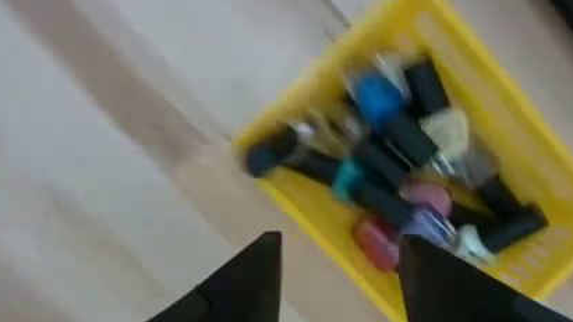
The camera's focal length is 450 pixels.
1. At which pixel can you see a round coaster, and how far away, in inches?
This image doesn't seem to have a round coaster in it.
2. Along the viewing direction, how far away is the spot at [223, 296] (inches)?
Approximately 2.8 inches.
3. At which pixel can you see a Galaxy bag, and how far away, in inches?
I don't see any Galaxy bag in this image.
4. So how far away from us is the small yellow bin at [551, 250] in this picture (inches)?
Approximately 8.2 inches.
